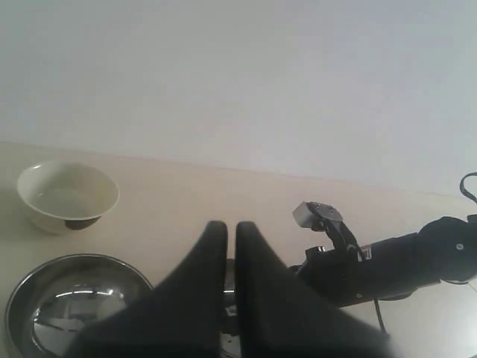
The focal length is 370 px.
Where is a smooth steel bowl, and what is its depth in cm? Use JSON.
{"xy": [73, 291], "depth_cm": 38.1}
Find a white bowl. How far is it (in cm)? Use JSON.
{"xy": [67, 195], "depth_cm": 55.0}
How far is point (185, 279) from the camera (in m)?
0.077
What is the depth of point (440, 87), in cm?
86.0
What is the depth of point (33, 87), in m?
0.579
